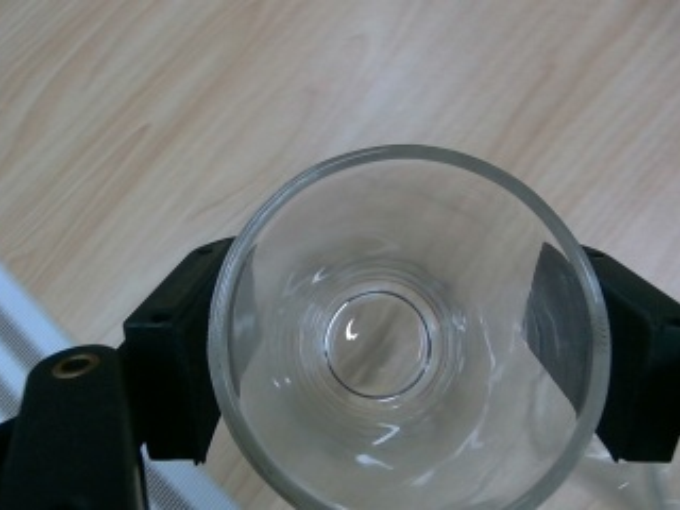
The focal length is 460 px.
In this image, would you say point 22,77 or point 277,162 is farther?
point 22,77

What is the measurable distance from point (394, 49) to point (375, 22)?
0.02 meters

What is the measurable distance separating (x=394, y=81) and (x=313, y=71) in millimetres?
46

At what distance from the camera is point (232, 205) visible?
245 mm

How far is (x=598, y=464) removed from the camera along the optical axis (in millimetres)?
200

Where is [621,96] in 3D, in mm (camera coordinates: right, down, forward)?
(148, -83, 237)

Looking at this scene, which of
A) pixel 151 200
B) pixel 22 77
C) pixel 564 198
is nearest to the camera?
pixel 564 198

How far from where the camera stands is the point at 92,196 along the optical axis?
25.4 cm

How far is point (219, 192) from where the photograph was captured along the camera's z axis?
0.812ft

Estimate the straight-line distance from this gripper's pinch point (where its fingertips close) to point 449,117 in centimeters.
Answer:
16.0

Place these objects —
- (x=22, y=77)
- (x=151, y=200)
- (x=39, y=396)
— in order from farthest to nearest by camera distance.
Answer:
(x=22, y=77) → (x=151, y=200) → (x=39, y=396)

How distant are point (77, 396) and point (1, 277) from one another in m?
0.24

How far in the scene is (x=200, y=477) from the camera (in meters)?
0.22

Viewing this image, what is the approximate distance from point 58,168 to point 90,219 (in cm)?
3.8

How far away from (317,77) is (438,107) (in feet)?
0.23

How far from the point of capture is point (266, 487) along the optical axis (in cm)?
21.4

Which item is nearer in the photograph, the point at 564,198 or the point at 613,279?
the point at 613,279

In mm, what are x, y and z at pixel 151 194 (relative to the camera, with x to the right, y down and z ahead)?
(-101, -33, 251)

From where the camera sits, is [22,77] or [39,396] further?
[22,77]

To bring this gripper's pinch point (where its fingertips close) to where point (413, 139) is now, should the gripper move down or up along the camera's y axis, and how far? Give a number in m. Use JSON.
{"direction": "up", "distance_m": 0.069}

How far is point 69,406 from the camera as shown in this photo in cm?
6.1

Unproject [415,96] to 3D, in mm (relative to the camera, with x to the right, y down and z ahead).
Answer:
(41, -86, 248)

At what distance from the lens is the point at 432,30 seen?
0.839 ft

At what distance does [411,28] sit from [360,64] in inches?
1.41

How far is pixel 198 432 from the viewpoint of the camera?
0.252ft

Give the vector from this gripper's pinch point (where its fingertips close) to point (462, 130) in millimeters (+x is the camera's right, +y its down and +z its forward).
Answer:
(52, -73, 128)

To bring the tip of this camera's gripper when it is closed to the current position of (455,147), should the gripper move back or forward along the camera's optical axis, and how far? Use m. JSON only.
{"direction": "forward", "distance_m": 0.126}
